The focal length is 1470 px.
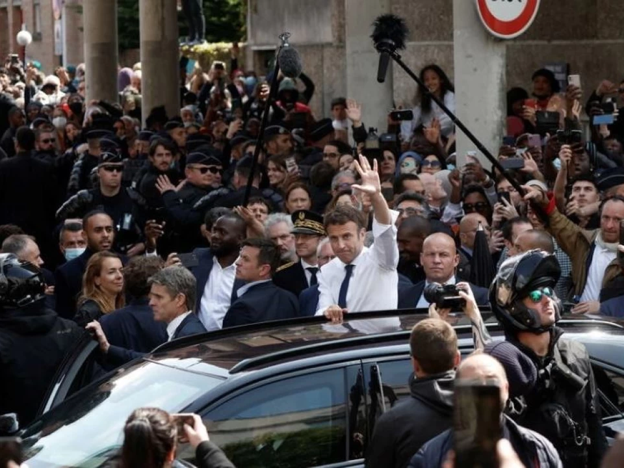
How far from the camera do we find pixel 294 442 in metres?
5.79

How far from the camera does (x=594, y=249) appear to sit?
9127 millimetres

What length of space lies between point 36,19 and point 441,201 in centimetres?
4664

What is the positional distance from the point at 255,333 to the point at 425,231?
9.84 ft

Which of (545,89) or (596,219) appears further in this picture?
(545,89)

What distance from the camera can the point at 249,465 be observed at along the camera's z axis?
5.71 meters

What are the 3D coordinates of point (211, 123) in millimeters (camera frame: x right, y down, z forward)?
(-1343, -1482, 19745)

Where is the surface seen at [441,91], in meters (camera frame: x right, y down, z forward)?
(1.31, -1.44, 14.93)

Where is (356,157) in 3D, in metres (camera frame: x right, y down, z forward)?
(0.40, -0.68, 13.12)

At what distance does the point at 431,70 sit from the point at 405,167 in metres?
1.87

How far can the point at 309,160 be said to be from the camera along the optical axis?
14.3 metres

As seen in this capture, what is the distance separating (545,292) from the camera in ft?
17.9

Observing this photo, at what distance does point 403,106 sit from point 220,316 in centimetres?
1069

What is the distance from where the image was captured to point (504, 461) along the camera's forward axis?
2.59 m

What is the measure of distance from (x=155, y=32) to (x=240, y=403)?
58.5 ft

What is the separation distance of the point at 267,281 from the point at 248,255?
194 millimetres

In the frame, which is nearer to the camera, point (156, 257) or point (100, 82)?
point (156, 257)

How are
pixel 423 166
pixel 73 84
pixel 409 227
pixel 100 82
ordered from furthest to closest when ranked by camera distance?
pixel 73 84 → pixel 100 82 → pixel 423 166 → pixel 409 227

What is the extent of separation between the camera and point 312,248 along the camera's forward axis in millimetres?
9728

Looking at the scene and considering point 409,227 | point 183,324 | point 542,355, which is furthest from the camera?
point 409,227

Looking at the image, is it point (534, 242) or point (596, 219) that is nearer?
point (534, 242)

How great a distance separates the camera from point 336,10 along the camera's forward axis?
71.0ft

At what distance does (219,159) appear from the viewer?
13720 mm
